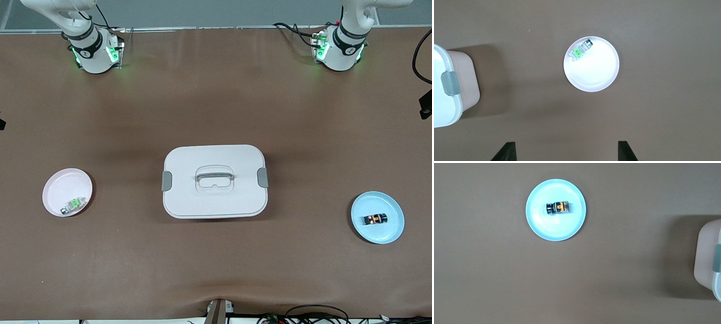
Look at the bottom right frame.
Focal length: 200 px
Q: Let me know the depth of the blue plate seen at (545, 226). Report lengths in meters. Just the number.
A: 0.616
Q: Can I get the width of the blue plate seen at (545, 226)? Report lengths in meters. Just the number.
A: 0.186
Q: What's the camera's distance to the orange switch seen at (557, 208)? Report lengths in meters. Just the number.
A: 0.574
